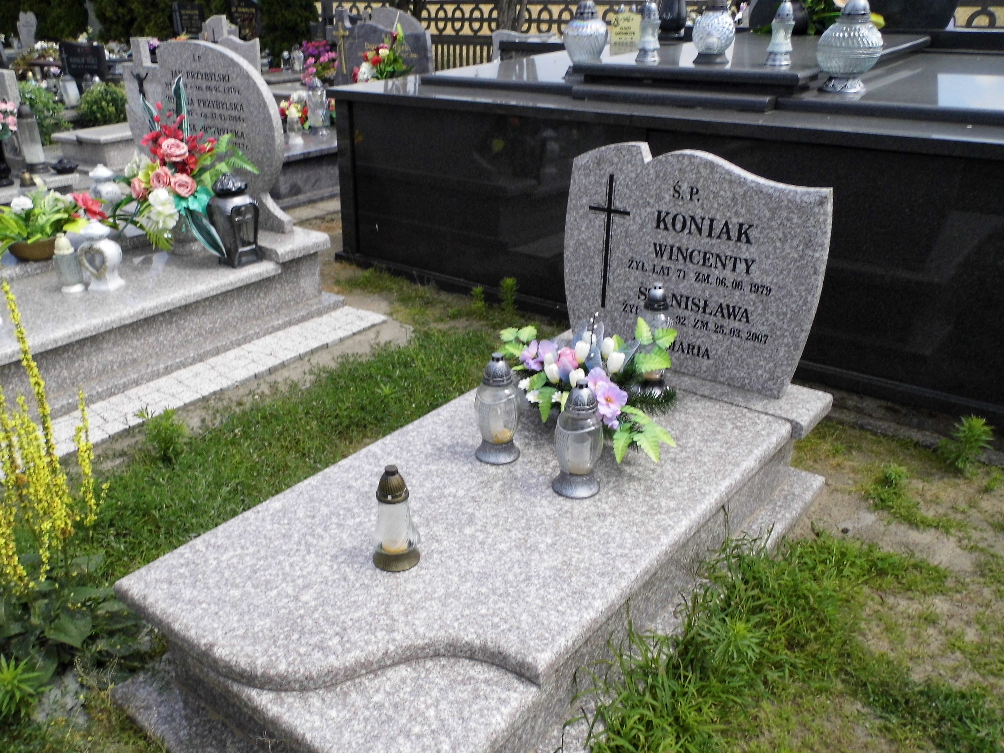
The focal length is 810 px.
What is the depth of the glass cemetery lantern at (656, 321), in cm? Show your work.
Edges: (657, 282), (656, 397)
True size ≈ 34.7 cm
Size in the image = √((657 − 656)² + (397 − 282)²) = 115 px
Distance = focal length × true size / size in the image = 810 × 34.7 / 115 = 244.4 cm
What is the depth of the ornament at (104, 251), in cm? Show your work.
Edges: (90, 222), (112, 291)
True size ≈ 30.7 cm
Size in the image = √((112 − 90)² + (291 − 222)²) = 72 px
Distance = focal length × true size / size in the image = 810 × 30.7 / 72 = 345.4 cm
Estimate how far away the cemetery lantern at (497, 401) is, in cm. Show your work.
Edges: (497, 352), (497, 464)
True size ≈ 31.1 cm
Size in the image = 464 − 352 = 112 px
Distance = focal length × true size / size in the image = 810 × 31.1 / 112 = 224.9 cm
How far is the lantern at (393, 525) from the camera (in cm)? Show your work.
Edges: (395, 465), (394, 572)
True size ≈ 24.1 cm
Size in the image = √((395 − 394)² + (572 − 465)²) = 107 px
Distance = focal length × true size / size in the image = 810 × 24.1 / 107 = 182.4 cm
